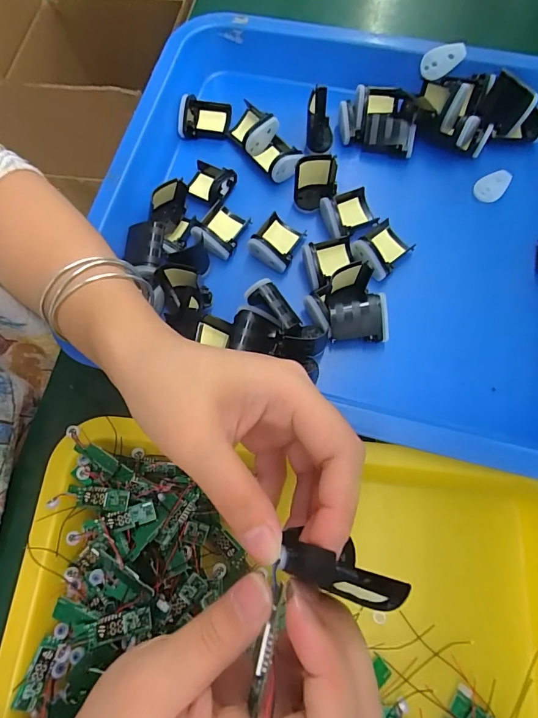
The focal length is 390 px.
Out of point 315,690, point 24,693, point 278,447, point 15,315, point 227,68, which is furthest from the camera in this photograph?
point 227,68

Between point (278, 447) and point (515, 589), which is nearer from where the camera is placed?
point (278, 447)

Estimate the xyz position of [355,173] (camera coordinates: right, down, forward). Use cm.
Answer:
(7.8, -16.7, 35.3)

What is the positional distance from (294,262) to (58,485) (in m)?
0.232

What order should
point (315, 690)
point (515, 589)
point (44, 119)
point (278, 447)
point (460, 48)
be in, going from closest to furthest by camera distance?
point (315, 690) < point (278, 447) < point (515, 589) < point (460, 48) < point (44, 119)

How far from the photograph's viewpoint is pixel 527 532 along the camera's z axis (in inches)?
9.62

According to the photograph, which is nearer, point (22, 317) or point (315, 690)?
point (315, 690)

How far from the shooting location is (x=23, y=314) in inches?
10.54

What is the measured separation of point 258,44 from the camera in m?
0.353

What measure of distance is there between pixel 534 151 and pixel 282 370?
339 millimetres

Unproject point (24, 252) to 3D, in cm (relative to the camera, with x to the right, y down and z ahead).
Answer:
(-14.8, -6.4, 23.6)

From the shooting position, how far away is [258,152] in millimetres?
344

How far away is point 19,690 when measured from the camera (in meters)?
0.216

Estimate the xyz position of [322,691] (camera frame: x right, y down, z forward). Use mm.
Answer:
(15, 96, 112)

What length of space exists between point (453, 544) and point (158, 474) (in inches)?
8.00

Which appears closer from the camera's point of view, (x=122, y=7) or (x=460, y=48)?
(x=460, y=48)

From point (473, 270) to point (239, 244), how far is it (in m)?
0.193

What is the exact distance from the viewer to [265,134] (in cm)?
33.3

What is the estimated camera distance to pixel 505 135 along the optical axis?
334mm

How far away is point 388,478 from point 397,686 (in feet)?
0.386

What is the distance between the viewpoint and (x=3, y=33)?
81.8 centimetres

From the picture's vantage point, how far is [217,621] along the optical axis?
5.25 inches

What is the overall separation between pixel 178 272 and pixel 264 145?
0.152 meters
